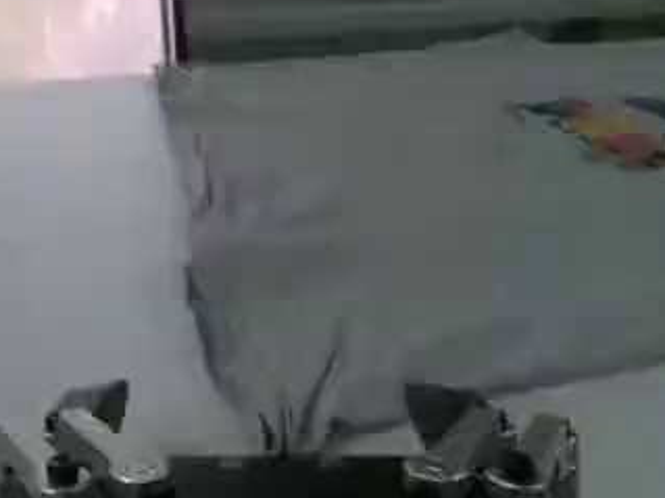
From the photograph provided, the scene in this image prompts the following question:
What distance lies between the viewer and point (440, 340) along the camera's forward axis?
0.949 ft

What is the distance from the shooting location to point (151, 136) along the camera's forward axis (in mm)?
484

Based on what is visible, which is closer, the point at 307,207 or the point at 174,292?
the point at 174,292

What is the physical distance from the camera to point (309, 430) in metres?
0.242

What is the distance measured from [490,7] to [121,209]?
1.010 meters

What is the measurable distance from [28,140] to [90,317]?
238mm

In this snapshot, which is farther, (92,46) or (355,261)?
(92,46)

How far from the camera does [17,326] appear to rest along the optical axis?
0.934 feet

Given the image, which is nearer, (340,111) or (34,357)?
(34,357)

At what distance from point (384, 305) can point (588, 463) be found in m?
0.103

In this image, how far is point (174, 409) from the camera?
24.8 cm

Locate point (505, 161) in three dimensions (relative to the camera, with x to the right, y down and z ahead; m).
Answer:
(0.108, -0.056, 0.458)

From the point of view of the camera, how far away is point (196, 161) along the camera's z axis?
445 millimetres

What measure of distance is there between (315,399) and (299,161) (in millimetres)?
225

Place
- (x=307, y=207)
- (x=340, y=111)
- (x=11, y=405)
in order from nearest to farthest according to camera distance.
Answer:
(x=11, y=405)
(x=307, y=207)
(x=340, y=111)

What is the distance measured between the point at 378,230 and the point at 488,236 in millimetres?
56

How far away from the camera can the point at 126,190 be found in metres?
0.405

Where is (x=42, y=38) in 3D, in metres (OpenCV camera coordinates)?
(-0.719, -0.524, 1.606)

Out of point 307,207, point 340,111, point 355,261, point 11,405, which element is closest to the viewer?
point 11,405

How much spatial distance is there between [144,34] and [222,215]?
4.672 ft

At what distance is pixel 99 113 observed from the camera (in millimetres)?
522

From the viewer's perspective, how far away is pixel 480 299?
32.0 centimetres

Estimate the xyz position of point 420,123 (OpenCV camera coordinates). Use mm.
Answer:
(62, -92, 516)
